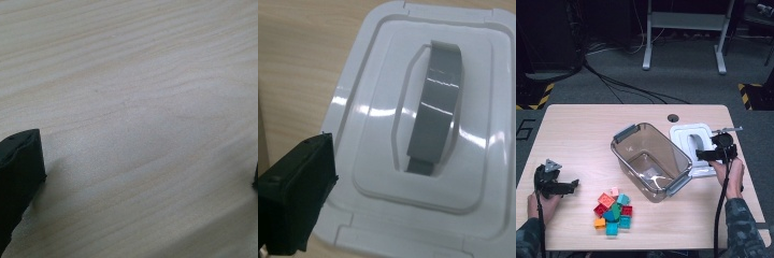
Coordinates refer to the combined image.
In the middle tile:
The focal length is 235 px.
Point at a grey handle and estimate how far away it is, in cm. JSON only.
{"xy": [436, 113], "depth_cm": 16.0}
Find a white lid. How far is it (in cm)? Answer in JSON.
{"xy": [480, 69], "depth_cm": 22.1}
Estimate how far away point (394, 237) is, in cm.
15.8
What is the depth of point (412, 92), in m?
0.213
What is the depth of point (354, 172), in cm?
18.5
